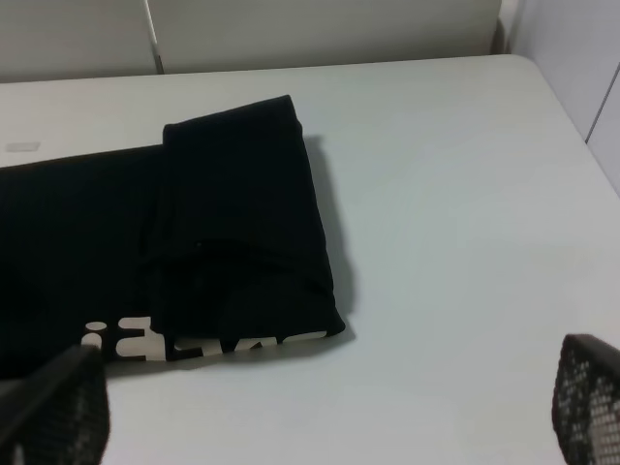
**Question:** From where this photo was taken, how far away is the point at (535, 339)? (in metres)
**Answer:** 0.425 metres.

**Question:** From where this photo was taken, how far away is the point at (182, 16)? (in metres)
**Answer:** 0.676 metres.

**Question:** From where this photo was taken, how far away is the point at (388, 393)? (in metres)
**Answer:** 0.397 metres.

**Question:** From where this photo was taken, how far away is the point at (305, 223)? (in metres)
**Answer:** 0.457 metres.

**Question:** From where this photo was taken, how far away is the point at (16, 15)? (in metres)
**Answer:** 0.658 metres.

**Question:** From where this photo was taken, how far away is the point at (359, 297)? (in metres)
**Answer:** 0.454 metres.

